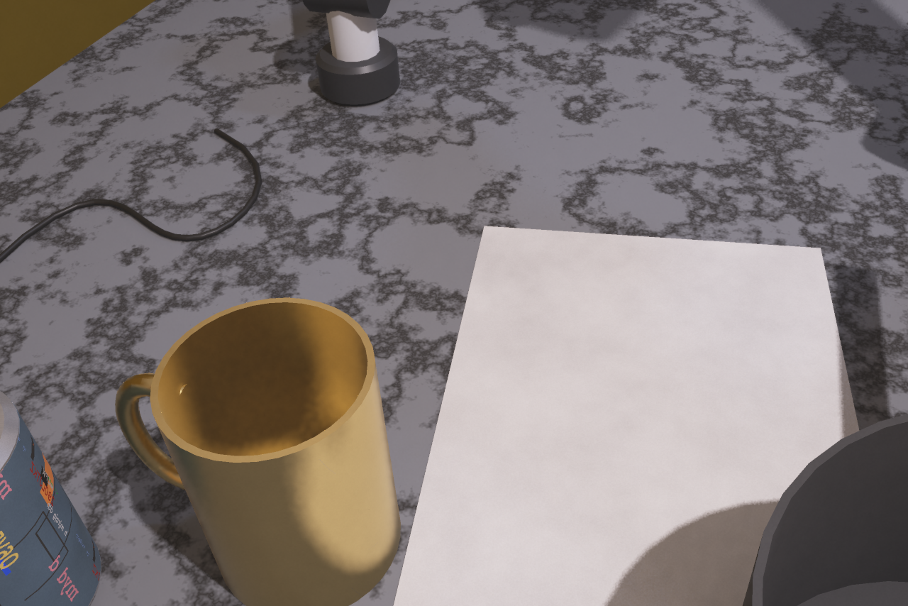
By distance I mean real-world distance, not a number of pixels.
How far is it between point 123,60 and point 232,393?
0.532 m

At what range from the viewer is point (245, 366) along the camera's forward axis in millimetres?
399

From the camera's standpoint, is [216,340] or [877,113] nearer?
[216,340]

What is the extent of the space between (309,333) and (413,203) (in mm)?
252

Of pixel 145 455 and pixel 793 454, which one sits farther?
pixel 793 454

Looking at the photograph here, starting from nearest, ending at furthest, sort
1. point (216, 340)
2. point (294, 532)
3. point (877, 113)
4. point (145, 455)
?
1. point (294, 532)
2. point (216, 340)
3. point (145, 455)
4. point (877, 113)

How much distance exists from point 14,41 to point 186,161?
0.729 ft

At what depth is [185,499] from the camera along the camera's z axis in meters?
0.445

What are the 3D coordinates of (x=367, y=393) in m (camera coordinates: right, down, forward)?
(-0.034, 0.035, 0.338)

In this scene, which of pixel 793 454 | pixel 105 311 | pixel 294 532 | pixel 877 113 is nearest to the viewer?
pixel 294 532

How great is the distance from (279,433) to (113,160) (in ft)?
1.168

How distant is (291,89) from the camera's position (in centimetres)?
75.8

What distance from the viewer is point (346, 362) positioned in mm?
392

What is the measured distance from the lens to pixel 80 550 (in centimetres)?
39.0

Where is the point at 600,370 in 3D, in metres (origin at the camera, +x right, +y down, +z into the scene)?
(0.083, 0.038, 0.496)

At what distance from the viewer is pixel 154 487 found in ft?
1.483

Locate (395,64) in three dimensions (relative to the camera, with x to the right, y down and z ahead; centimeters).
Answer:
(-4.9, -19.8, 72.7)

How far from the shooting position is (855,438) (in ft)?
1.017

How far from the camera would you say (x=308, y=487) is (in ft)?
1.095

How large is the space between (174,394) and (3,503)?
74mm

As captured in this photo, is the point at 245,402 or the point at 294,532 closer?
the point at 294,532

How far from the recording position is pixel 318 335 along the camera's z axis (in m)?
0.390

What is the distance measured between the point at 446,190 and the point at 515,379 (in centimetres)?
19.3
